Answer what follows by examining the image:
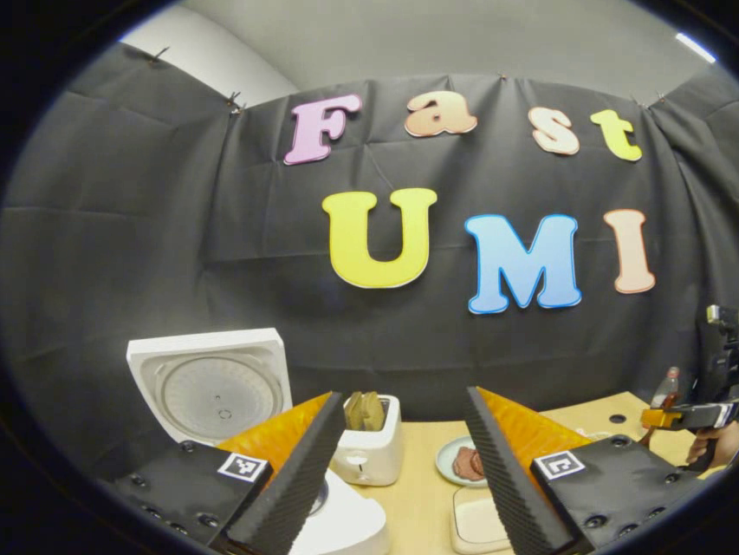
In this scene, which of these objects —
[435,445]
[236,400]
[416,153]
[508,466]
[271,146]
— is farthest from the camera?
[271,146]

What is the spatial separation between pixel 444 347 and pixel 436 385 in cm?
15.1

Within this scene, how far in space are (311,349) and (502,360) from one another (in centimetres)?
61.0

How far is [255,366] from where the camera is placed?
39.3 centimetres

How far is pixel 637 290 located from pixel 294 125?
1447mm

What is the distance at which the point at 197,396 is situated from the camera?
334 millimetres

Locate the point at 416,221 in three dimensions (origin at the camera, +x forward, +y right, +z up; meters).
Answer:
(0.803, 0.138, 0.190)

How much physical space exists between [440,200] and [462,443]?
0.805 m

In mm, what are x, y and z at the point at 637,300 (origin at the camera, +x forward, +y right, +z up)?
(597, 885, -94)

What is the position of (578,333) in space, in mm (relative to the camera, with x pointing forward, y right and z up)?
(664, 640, -204)

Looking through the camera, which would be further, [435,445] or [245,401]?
[435,445]

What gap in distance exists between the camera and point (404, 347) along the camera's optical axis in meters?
0.812

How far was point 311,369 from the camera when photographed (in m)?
0.883

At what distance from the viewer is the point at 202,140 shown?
0.885 meters

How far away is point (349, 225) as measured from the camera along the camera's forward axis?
854 mm

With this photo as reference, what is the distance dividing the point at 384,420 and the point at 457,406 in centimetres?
34.3

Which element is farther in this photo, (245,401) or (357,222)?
(357,222)

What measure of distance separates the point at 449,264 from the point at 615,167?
0.765m

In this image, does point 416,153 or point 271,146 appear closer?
point 416,153

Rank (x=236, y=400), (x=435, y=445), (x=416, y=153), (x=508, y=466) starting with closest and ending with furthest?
1. (x=508, y=466)
2. (x=236, y=400)
3. (x=435, y=445)
4. (x=416, y=153)

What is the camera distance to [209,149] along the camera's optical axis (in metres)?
0.934

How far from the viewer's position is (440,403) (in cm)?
79.3

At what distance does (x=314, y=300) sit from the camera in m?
0.879
